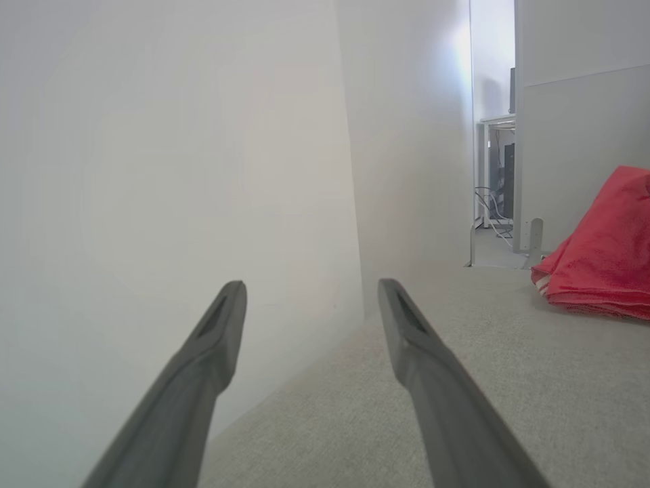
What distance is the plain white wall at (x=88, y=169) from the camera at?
28.5 centimeters
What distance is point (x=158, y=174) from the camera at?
33.7 centimeters
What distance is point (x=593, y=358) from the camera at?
30.3 centimeters
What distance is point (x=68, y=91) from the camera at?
26.2 centimeters
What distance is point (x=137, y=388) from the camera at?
34.1 centimeters
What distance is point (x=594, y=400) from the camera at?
25.5 centimeters
